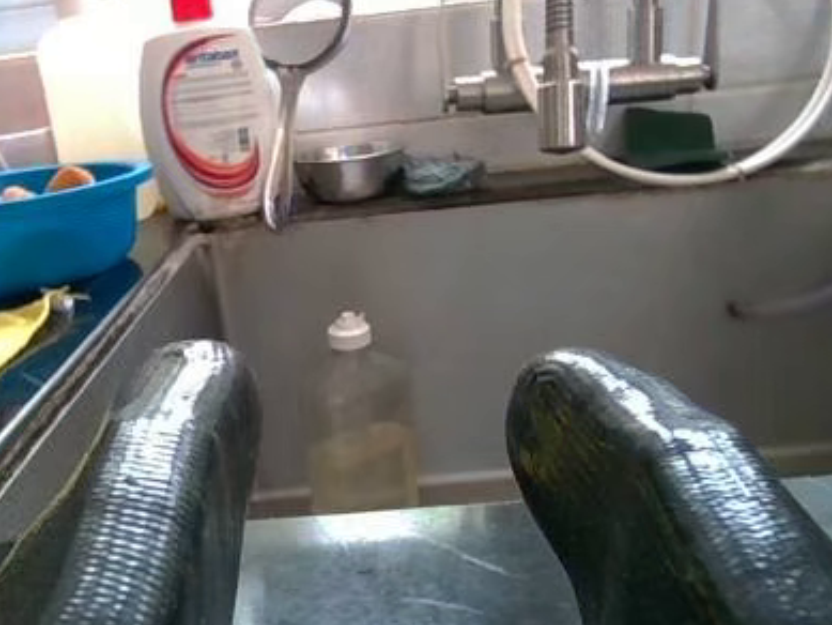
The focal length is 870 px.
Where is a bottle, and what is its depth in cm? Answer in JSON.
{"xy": [362, 446], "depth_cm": 59.0}
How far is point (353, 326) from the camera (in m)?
0.567
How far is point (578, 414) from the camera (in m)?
0.085
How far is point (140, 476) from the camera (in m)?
0.067
